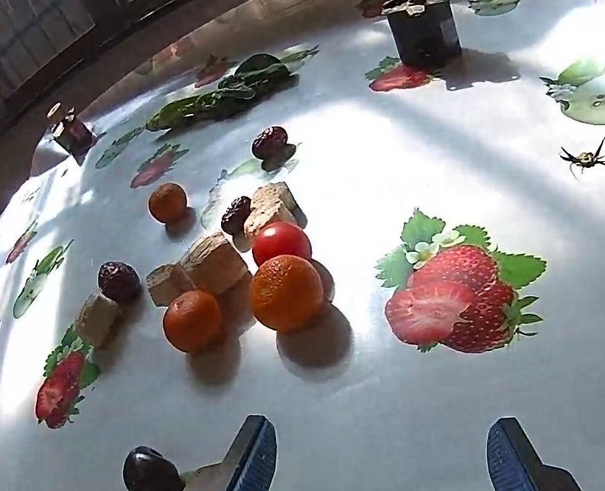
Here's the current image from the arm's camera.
Where along the depth axis is point column 256, row 325, counting from the camera? Tell me briefly. Somewhere near 230 millimeters.
Calculate the distance from point column 542, row 260 to point column 602, row 247. Tell me briefly. Roughly 29 millimeters in a straight line.
From where this photo was taken, how far away is point column 127, row 318? Tell me briefly. 290 millimeters, roughly.
Camera distance of point column 42, row 15? Tell me briefly. About 1393 millimeters from the camera.
Estimate the camera's range to point column 542, row 260. Answer in a sentence. I'd say 180 millimeters.
Tell me the distance from the camera to point column 602, row 247. Tell me briefly. About 169 millimeters from the camera.
